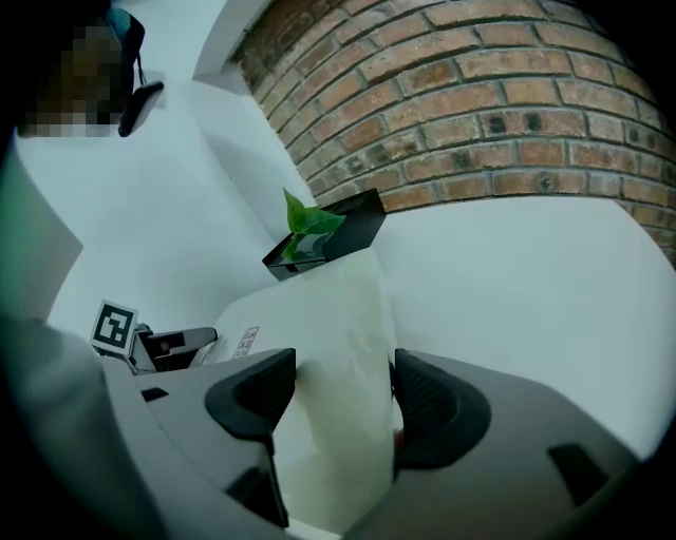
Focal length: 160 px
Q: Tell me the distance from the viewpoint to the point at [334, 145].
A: 361 millimeters
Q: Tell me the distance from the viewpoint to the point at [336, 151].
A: 371 millimeters
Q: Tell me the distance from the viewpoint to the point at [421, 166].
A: 302 millimeters
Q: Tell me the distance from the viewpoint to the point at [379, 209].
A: 382 millimeters
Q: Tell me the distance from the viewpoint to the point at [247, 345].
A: 149 millimeters
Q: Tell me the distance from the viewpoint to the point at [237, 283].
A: 381 millimeters
